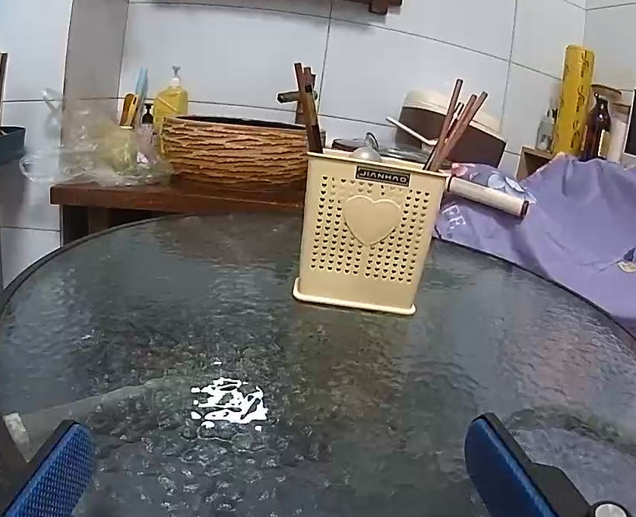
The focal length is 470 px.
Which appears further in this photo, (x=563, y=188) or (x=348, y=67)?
(x=348, y=67)

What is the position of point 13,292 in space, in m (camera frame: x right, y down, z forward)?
(-0.308, 0.031, 0.400)

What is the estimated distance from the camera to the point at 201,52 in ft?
4.018

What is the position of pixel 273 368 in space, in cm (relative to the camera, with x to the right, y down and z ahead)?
(-3.4, 8.7, 36.0)

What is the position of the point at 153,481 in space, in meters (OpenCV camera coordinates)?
(-0.090, 0.123, 0.225)

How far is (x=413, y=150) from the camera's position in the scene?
106.0 cm

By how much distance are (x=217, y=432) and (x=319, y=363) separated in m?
0.123

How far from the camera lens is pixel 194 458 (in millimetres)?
251

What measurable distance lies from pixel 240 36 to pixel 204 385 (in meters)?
1.172

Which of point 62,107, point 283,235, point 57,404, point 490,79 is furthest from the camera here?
point 490,79

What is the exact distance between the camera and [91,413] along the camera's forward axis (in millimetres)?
268

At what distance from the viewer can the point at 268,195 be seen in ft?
3.183

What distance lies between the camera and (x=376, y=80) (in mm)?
1316

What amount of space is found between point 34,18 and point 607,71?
160.4 cm

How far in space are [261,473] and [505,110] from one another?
4.736 feet

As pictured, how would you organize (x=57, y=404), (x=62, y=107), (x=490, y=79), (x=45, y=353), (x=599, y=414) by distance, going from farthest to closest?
1. (x=490, y=79)
2. (x=62, y=107)
3. (x=599, y=414)
4. (x=45, y=353)
5. (x=57, y=404)

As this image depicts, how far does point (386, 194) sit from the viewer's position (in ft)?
1.488

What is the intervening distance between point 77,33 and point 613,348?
114.4 cm

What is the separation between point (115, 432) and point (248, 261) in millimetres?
350

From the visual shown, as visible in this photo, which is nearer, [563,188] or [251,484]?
[251,484]

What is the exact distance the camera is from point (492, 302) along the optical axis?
57.8 centimetres

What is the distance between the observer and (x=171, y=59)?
1219 millimetres

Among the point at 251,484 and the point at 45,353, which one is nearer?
the point at 251,484
